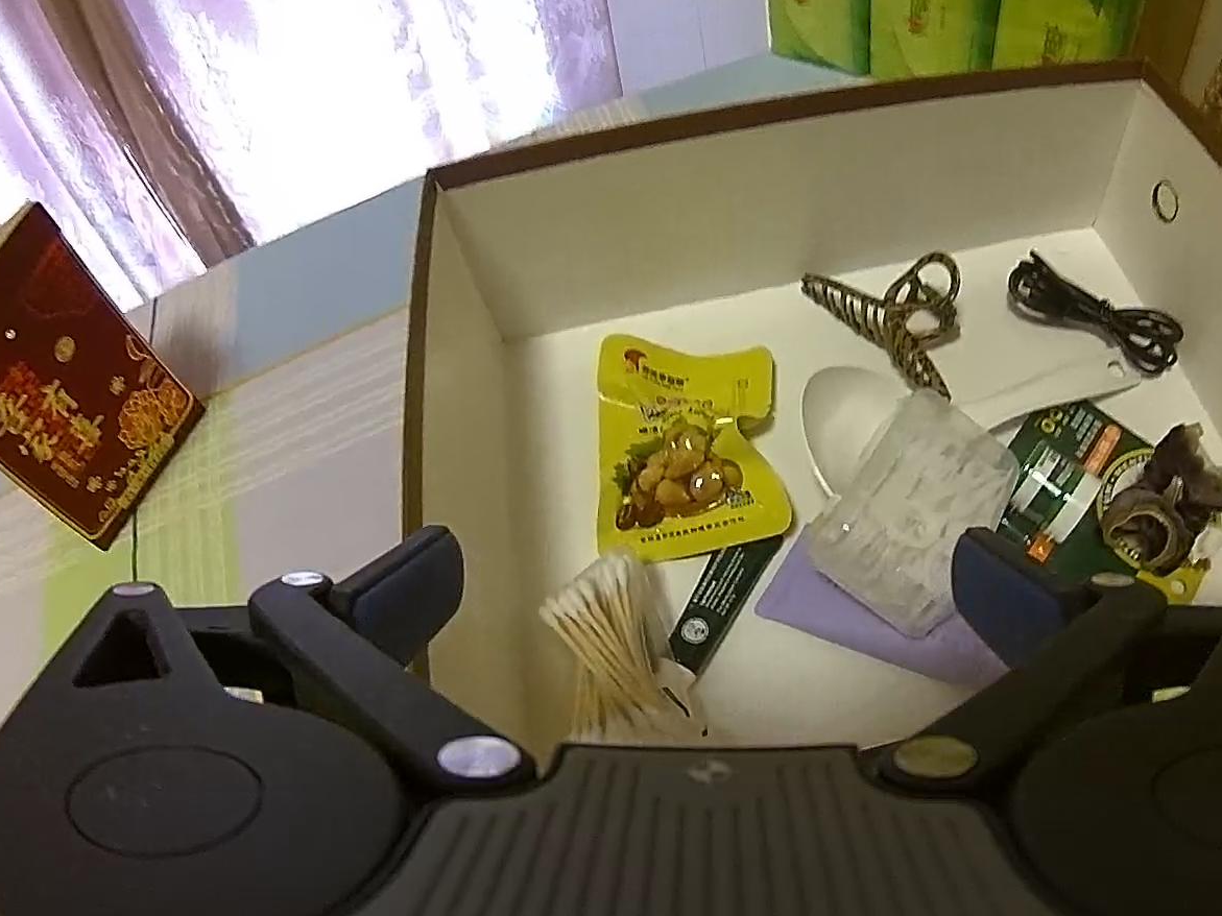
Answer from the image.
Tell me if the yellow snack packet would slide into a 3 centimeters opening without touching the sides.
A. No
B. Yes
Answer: A
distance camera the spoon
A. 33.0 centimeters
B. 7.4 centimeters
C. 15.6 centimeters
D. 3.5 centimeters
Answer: A
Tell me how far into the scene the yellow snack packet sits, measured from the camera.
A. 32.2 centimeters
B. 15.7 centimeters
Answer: A
